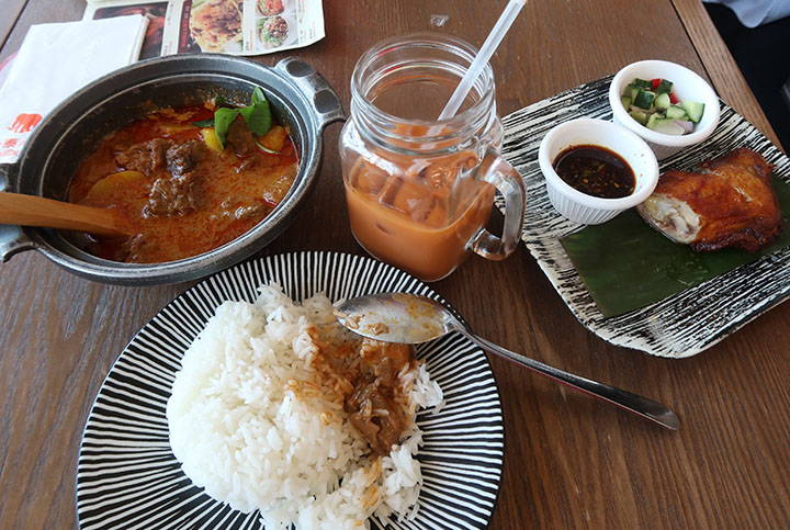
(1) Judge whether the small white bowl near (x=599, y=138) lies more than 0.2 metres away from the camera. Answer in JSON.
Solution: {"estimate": true}
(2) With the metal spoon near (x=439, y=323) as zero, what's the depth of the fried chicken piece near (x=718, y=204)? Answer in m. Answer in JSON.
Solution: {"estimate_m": 0.054}
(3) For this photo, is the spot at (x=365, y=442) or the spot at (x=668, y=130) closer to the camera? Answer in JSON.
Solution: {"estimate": "spot at (x=365, y=442)"}
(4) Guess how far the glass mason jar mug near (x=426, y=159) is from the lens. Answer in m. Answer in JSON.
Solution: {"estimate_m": 0.290}
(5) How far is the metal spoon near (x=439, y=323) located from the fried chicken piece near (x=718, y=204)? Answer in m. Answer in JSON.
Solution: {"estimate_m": 0.191}
